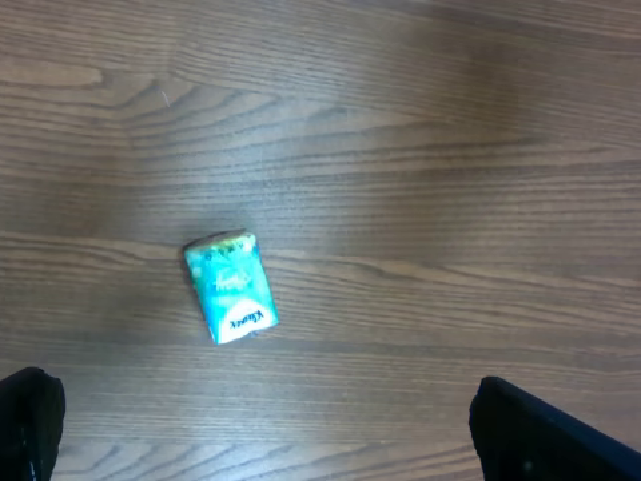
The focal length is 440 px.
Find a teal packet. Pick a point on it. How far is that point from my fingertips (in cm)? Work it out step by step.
Where the fingertips would meet: pixel (260, 396), depth ≈ 9.5 cm
Teal packet: pixel (225, 261), depth ≈ 31.0 cm
Ahead = object depth - fingertip depth = 31.0 - 9.5 = 21.5 cm
Right of the fingertips ≈ -2.7 cm
Down from the fingertips ≈ -2.0 cm
Total distance = sqrt(ahead^2 + right^2 + down^2) = sqrt(21.5^2 + (-2.7)^2 + (-2.0)^2) = 21.8 cm
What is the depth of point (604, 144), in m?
0.391
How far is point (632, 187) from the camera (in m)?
0.401
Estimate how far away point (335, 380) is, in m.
0.368
